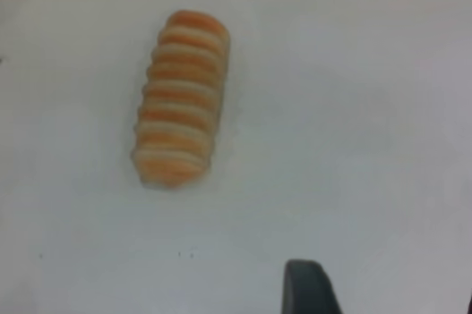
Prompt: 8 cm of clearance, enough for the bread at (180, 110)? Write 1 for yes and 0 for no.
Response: 1

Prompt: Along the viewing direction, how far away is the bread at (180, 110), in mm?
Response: 406 mm.

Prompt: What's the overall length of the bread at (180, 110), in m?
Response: 0.141 m.

